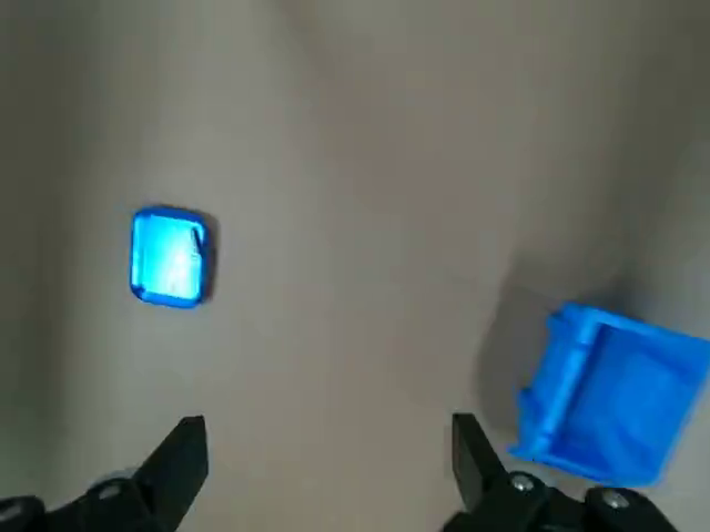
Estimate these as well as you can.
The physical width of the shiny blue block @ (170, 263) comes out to 0.089m.
